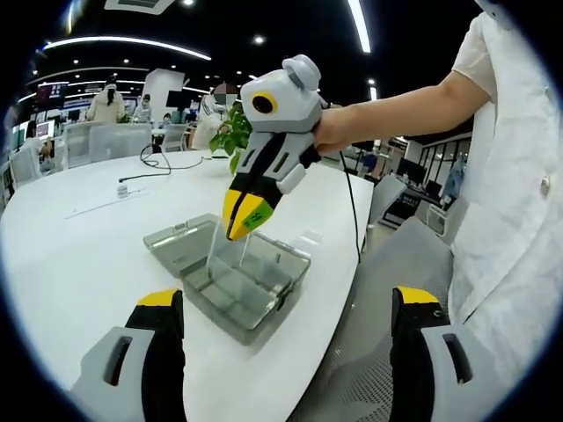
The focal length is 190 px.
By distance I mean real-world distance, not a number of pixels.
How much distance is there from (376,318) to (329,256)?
19.6 centimetres

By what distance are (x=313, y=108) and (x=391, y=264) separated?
0.911ft

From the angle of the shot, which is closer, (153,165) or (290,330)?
(290,330)

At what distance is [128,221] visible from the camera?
0.306 m

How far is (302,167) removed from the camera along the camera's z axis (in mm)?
180

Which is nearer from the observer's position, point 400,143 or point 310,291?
point 310,291

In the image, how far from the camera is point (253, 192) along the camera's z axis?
0.175 m

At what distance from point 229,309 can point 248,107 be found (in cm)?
24.7

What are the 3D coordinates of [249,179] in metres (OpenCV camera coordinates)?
(-0.038, -0.032, 0.188)

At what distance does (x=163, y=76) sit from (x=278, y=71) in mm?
5802

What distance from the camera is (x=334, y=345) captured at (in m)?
0.200

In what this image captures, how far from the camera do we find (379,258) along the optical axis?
325 mm

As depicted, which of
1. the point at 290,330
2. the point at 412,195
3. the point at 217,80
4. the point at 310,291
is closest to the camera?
the point at 290,330

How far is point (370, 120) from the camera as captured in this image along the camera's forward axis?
0.216m

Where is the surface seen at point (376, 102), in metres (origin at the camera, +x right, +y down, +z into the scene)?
(0.131, -0.155, 0.210)

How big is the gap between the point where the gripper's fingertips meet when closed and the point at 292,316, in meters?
0.146

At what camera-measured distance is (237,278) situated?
8.52 inches

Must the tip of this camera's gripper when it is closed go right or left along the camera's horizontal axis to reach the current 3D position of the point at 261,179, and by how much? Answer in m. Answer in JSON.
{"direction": "left", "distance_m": 0.027}

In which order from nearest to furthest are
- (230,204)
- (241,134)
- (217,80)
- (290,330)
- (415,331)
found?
(415,331)
(230,204)
(290,330)
(241,134)
(217,80)

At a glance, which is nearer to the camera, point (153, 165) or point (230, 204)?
point (230, 204)

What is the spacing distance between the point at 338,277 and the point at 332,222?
254mm

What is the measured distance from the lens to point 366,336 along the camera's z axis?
0.187m

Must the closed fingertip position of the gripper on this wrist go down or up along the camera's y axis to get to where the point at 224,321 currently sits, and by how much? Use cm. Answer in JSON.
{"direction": "down", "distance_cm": 5.8}

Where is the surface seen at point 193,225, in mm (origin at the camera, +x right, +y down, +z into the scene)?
(-180, 30, 329)

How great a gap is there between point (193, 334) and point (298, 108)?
0.900 ft

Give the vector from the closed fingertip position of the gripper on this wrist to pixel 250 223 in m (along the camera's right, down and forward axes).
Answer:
(-0.037, -0.046, 0.055)

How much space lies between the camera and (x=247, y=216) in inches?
6.53
